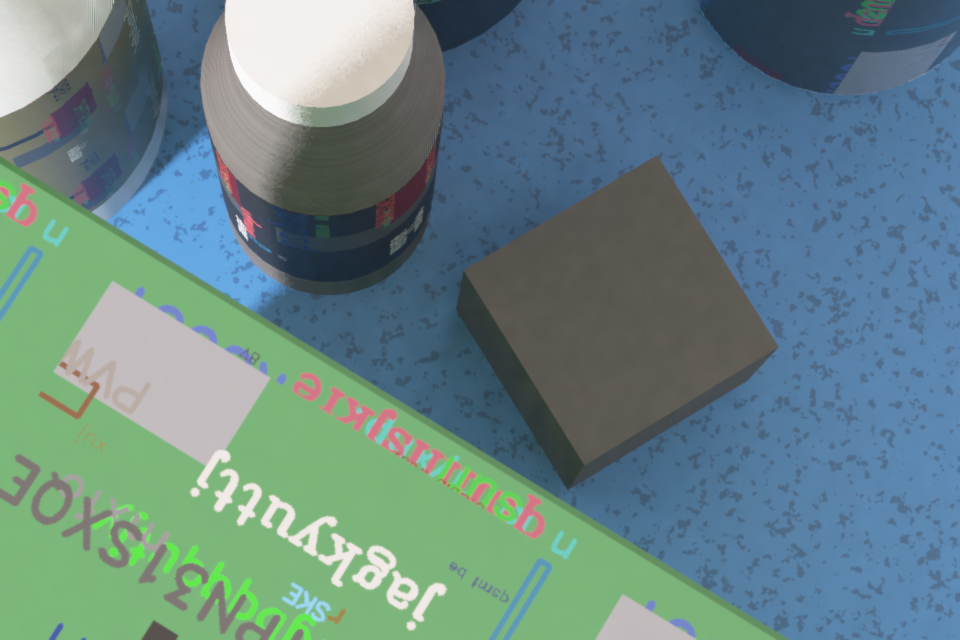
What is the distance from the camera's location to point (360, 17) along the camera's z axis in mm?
443

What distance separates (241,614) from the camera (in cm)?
28.4

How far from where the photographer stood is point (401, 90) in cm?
46.3

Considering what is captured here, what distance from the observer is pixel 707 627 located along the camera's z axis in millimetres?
286

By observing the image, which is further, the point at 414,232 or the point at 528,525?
the point at 414,232

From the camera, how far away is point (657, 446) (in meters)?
0.567

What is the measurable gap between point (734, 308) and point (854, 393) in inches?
2.11

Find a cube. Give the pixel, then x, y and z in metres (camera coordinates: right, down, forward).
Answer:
(612, 322), at (0.025, 0.000, 0.527)

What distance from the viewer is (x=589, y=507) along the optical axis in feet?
1.853

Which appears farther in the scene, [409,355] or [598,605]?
[409,355]

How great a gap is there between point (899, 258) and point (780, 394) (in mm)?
38

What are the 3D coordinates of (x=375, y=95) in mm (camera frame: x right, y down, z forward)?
(-17, -36, 445)

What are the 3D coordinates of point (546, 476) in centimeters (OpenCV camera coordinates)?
(1.3, 3.2, 56.5)

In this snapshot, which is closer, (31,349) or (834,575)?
(31,349)

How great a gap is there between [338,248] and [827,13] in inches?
4.00

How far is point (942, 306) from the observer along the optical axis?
575 mm

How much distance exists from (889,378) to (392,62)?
0.559 ft

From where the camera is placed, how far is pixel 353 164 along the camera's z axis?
47.0cm
